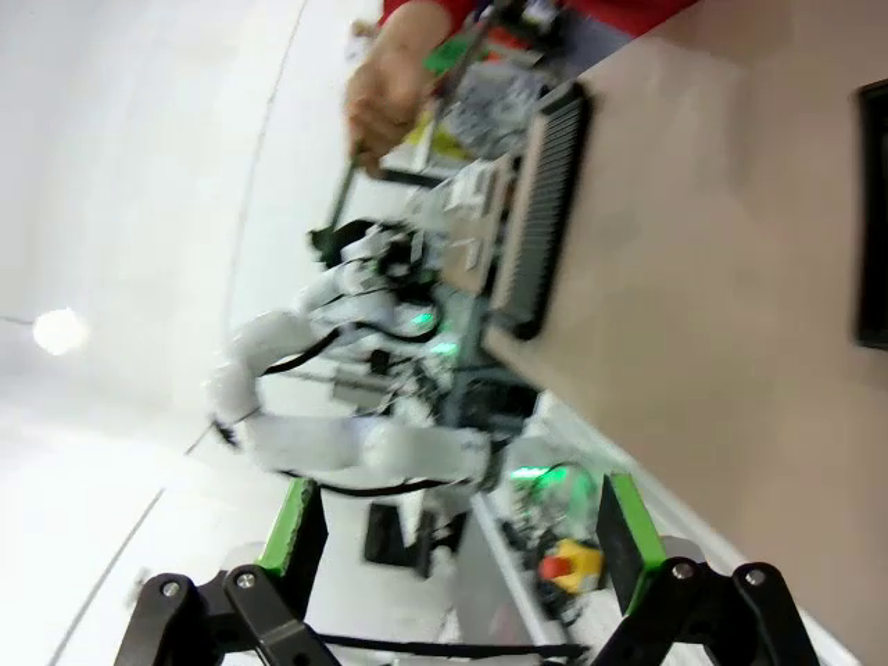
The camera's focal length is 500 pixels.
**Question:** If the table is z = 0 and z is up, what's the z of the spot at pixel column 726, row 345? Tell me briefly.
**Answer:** It's 0.0 inches up.

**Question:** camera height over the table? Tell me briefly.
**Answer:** The camera is at 13.1 inches.

